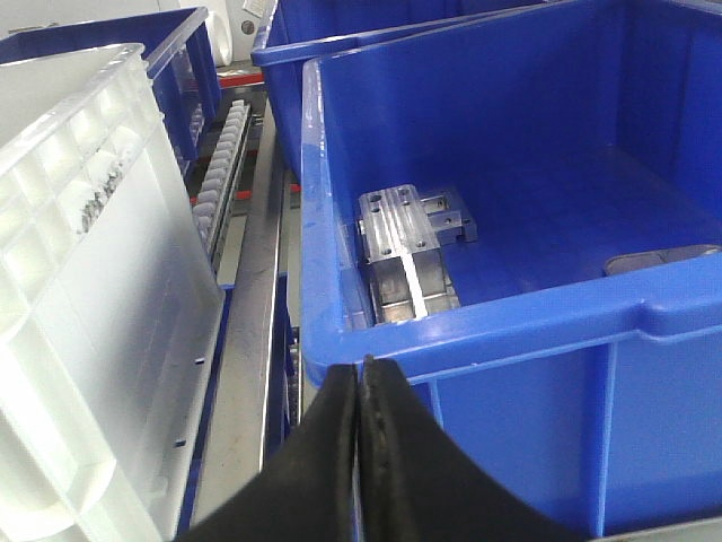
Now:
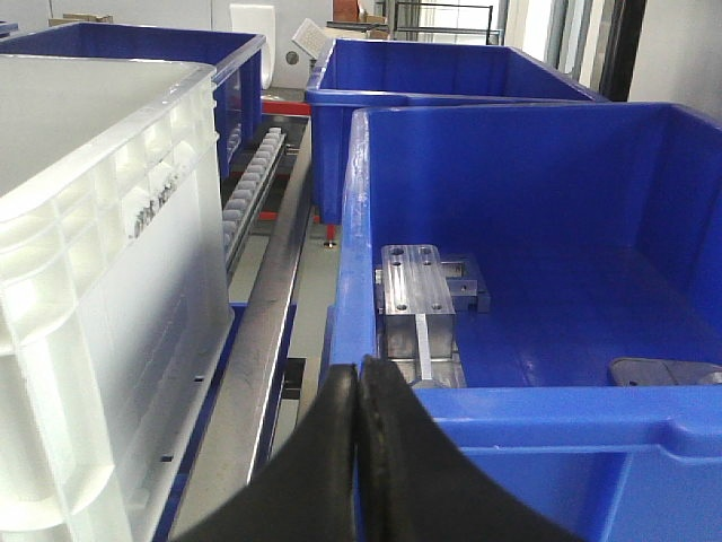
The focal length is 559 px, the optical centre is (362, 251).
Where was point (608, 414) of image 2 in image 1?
[581, 310]
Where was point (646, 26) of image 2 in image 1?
out of view
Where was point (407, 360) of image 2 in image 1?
[403, 303]
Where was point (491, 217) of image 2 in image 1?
[465, 144]
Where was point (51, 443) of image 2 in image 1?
[41, 450]
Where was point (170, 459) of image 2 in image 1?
[183, 443]
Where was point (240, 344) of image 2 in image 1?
[234, 320]
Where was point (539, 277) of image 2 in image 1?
[524, 194]
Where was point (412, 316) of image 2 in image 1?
[398, 259]
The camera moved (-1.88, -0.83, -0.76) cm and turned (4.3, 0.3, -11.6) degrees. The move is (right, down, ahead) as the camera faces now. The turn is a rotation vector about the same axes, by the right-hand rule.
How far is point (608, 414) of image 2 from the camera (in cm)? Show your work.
Match in image 1: (581, 310)
Lens distortion: small
With the camera's turn undone = (581, 310) rotated by (-4.3, -0.3, 11.6) degrees = (560, 396)
Parallax in x = 560 - 608 = -48 px
Pixels from centre = 560 - 362 = 198 px
Depth = (focal length * move right - pixels from centre * move ahead) / parallax = (559 * (-1.88) - 198 * (-0.76)) / (-48) = (-1050.92 - (-150.48)) / (-48) = -900.44 / (-48) = 18.8 cm
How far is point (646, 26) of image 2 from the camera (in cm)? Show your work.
Match in image 1: out of view, so can't triangulate
Estimated depth ≈ 82.5 cm
